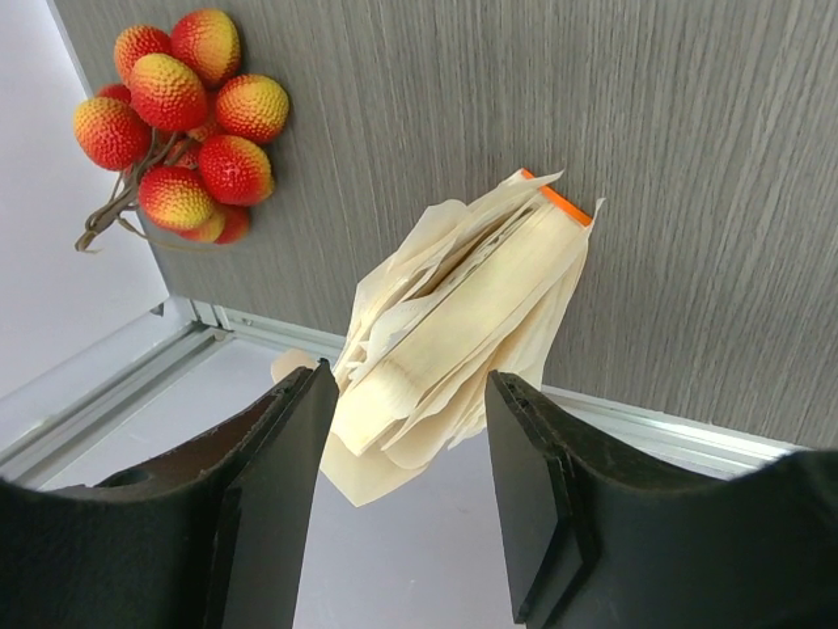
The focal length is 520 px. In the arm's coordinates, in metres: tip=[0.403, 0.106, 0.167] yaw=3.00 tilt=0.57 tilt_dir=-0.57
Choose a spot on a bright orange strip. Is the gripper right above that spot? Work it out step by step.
Bright orange strip: at (564, 203)
Spot straight below the gripper: (554, 206)
Error right in the image ≈ 0.002 m
Error up in the image ≈ -0.002 m
Image right, in the arm's axes = (cos(yaw), sin(yaw)) = (cos(3.00), sin(3.00)) = (-0.990, 0.141)
Image up, in the arm's axes = (-sin(yaw), cos(yaw)) = (-0.141, -0.990)
Move = error right × image right + error up × image up = 0.002 × (-0.990, 0.141) + (-0.002) × (-0.141, -0.990) = (-0.002, 0.002) m
New position = tip + move = (0.403, 0.106) + (-0.002, 0.002) = (0.401, 0.108) m
Length of the move = √((-0.002)² + 0.002²) = 0.003 m
Lined up (within 0.02 m)? 0.003 < 0.02, so yes
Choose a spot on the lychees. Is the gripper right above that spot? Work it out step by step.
Lychees: at (177, 125)
Spot straight below the gripper: (554, 206)
Error right in the image ≈ -0.194 m
Error up in the image ≈ 0.021 m
Image right, in the arm's axes = (cos(yaw), sin(yaw)) = (cos(3.00), sin(3.00)) = (-0.990, 0.141)
Image up, in the arm's axes = (-sin(yaw), cos(yaw)) = (-0.141, -0.990)
Move = error right × image right + error up × image up = -0.194 × (-0.990, 0.141) + 0.021 × (-0.141, -0.990) = (0.189, -0.048) m
New position = tip + move = (0.403, 0.106) + (0.189, -0.048) = (0.592, 0.058) m
Length of the move = √(0.189² + (-0.048)²) = 0.195 m
Lined up (within 0.02 m)? 0.195 ≥ 0.02, so no
